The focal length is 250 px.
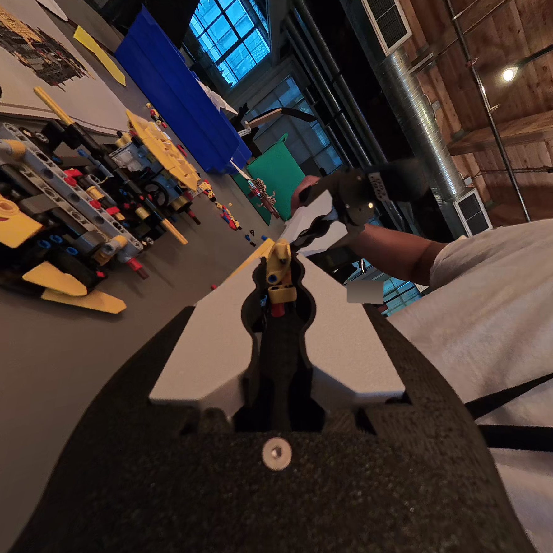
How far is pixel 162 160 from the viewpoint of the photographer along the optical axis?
189 mm

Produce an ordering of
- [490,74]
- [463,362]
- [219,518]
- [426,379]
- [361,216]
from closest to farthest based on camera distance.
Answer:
[219,518]
[426,379]
[463,362]
[361,216]
[490,74]

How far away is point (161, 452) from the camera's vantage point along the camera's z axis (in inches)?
1.96

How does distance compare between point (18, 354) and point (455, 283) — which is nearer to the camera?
point (18, 354)

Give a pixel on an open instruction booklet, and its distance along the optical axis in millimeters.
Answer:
[32, 45], 257 millimeters

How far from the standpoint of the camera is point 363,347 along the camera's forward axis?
0.076 metres

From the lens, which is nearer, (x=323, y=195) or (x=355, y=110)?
(x=323, y=195)

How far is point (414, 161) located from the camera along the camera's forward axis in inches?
10.13

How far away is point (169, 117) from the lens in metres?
0.535

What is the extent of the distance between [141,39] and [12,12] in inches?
11.37

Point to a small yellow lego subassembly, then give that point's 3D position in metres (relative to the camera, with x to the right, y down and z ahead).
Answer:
[277, 278], at (0.001, 0.002, 0.137)

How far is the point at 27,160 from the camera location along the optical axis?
0.140 m

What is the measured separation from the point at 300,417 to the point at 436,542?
0.645ft

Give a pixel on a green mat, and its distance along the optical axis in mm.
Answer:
(274,174), 1485 mm

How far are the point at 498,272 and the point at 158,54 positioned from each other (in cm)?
68.3

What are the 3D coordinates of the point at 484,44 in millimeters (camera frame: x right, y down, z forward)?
(2252, -2499, 2683)

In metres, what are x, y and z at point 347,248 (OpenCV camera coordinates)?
(0.428, -0.163, 1.486)

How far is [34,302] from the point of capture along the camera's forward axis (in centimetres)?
12.1

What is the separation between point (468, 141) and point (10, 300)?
454.8 cm

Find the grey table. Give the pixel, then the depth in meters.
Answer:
(64,352), 0.119 meters

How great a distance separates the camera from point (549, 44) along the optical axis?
2214 millimetres
